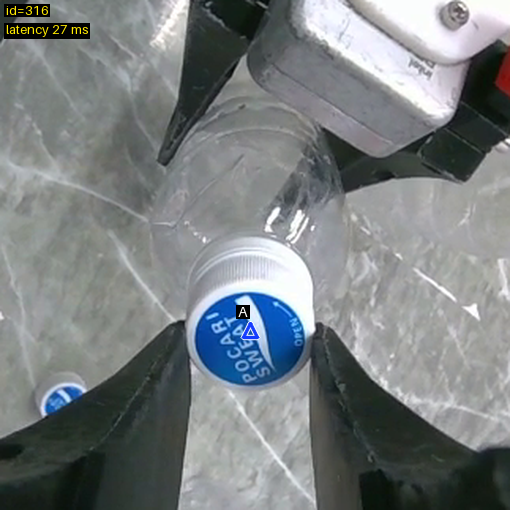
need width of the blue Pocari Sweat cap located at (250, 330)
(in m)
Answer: 0.027
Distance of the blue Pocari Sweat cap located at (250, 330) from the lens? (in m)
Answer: 0.135
